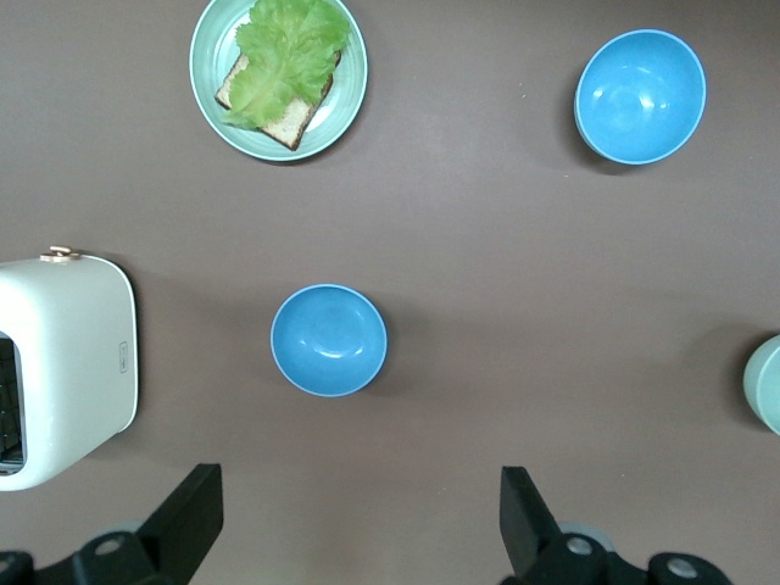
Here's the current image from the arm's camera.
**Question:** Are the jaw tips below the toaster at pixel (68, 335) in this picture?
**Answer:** yes

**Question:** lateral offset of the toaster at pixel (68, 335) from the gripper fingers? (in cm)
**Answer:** left 32.1 centimeters

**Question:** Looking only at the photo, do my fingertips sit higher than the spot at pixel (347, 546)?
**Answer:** yes

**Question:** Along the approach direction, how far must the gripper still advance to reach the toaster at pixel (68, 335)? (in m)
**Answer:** 0.312 meters

